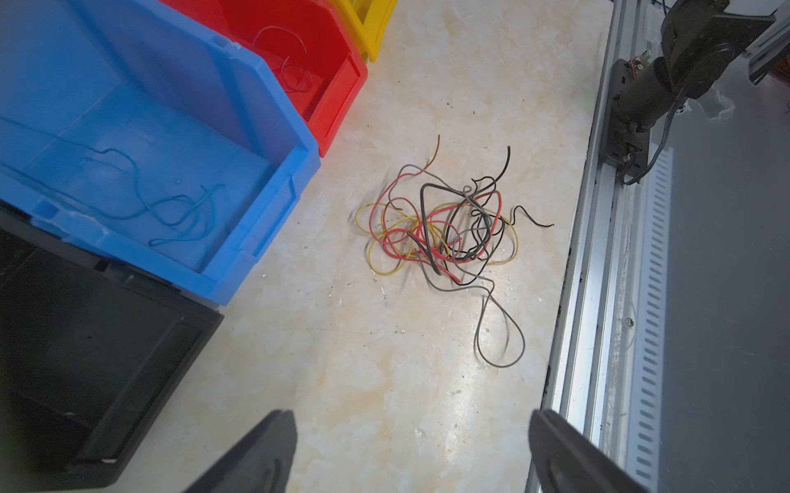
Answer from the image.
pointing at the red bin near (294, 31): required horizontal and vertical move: left by 11.5 cm; up by 15.9 cm
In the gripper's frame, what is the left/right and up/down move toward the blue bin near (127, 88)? left by 27.8 cm; up by 10.8 cm
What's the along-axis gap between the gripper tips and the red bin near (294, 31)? 29.8 cm
